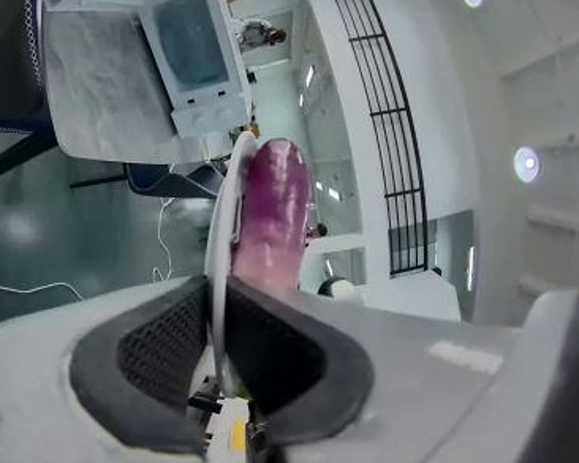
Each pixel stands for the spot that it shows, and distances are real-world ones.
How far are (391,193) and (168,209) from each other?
3995 millimetres

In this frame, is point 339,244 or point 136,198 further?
point 339,244

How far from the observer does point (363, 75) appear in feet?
12.679

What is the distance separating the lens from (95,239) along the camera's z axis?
1023 mm

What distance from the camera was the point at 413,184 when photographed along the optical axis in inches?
176.90

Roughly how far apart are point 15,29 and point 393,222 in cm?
516.3

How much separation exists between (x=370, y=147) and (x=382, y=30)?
2.304 metres

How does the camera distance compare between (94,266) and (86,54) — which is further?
(94,266)

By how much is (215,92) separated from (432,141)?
483.6 cm

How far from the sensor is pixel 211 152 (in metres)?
1.016

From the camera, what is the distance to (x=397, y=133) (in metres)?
4.202

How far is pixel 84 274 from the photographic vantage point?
0.941 meters

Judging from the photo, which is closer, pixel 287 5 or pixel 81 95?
pixel 81 95

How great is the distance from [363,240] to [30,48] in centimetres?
497.0

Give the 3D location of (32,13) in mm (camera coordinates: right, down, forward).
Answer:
(-313, -263, 100)

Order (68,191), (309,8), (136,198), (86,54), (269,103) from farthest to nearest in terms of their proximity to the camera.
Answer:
(269,103)
(309,8)
(136,198)
(68,191)
(86,54)

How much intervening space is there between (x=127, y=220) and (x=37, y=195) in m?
0.653

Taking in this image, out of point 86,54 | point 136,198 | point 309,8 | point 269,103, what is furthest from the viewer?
point 269,103

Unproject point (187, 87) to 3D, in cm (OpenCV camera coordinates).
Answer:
(-28.8, -42.1, 57.1)

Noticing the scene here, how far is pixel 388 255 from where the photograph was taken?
190.82 inches

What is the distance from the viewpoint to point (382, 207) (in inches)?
180.45

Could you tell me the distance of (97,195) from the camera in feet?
3.379

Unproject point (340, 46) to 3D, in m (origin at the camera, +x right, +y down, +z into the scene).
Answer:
(1.169, -3.294, 3.685)
